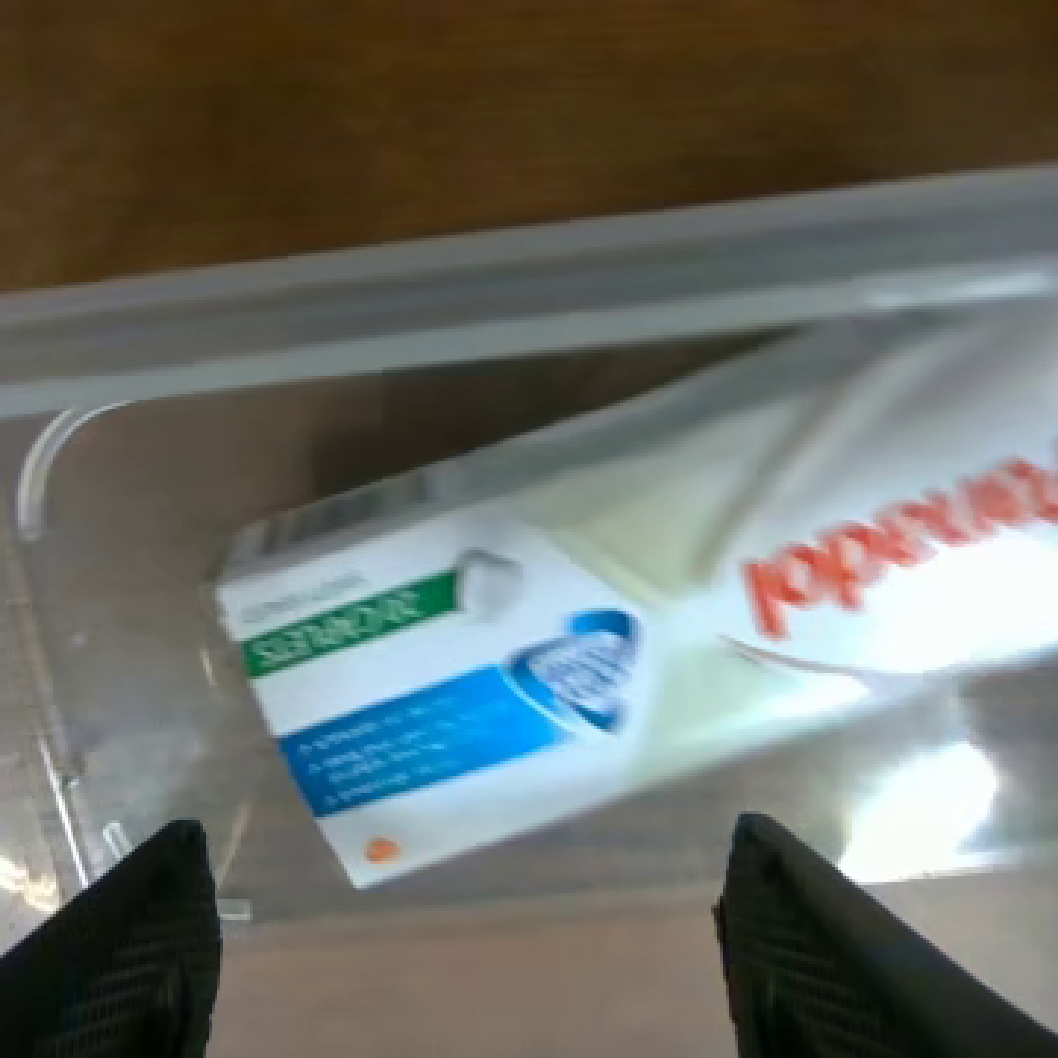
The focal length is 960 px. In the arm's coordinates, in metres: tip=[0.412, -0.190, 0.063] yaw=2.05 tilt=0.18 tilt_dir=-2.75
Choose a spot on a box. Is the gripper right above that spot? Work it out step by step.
Box: at (636, 592)
Going straight down, the gripper lands at: (469, 702)
Gap right in the picture ≈ 0.022 m
Gap up in the picture ≈ 0.017 m
Picture right, in the arm's axes = (cos(yaw), sin(yaw)) = (cos(2.05), sin(2.05)) = (-0.461, 0.887)
Picture up, in the arm's axes = (-sin(yaw), cos(yaw)) = (-0.887, -0.461)
Move = gap right × picture right + gap up × picture up = 0.022 × (-0.461, 0.887) + 0.017 × (-0.887, -0.461) = (-0.025, 0.012) m
New position = tip + move = (0.412, -0.190) + (-0.025, 0.012) = (0.387, -0.178) m
Length of the move = √((-0.025)² + 0.012²) = 0.028 m
Lined up (within 0.02 m)? 0.028 ≥ 0.02, so no
